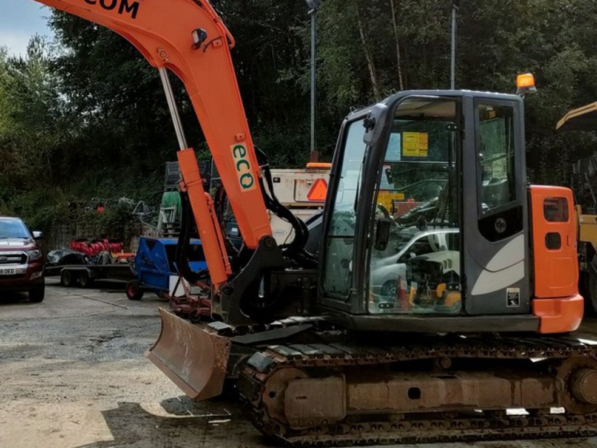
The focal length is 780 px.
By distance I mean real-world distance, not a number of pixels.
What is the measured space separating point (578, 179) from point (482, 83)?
5441mm

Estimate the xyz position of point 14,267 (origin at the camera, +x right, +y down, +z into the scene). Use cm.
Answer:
(-525, 81, 1405)

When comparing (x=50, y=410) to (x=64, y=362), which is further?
(x=64, y=362)

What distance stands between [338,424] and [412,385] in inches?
22.7

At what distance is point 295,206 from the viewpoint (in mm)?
12131

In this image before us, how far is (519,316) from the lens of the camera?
5.70 metres

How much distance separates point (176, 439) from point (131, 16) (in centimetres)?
310

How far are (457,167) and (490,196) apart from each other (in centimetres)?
31

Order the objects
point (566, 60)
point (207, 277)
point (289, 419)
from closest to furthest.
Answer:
point (289, 419) < point (207, 277) < point (566, 60)

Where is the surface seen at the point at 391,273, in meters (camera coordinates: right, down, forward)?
(0.62, 0.33, 5.44)

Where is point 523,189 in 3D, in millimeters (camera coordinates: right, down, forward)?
(1560, -254, 5688)

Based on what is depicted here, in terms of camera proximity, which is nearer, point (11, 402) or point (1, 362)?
point (11, 402)

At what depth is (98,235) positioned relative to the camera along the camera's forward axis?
1017 inches

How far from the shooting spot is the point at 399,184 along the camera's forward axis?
216 inches

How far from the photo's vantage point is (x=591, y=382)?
19.2 ft

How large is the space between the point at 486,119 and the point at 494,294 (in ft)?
3.98

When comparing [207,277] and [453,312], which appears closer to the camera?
[453,312]

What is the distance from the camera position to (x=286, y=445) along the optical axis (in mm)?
5231

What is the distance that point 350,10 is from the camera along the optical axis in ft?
59.4

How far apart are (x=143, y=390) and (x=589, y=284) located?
8.32 meters

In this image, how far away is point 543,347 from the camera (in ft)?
19.2

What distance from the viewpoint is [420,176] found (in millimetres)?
5539

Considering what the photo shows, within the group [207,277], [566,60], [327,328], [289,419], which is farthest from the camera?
[566,60]
